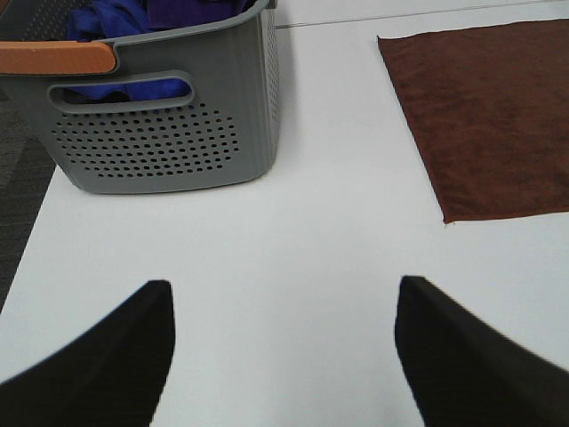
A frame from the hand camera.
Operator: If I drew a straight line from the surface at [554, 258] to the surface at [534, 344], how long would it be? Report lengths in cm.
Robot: 9.0 cm
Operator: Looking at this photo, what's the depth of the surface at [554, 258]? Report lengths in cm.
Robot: 39.9 cm
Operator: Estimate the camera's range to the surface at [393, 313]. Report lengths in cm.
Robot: 37.5 cm
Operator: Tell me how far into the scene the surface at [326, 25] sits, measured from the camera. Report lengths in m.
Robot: 0.691 m
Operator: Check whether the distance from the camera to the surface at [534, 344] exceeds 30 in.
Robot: no
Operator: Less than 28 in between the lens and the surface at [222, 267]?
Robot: yes
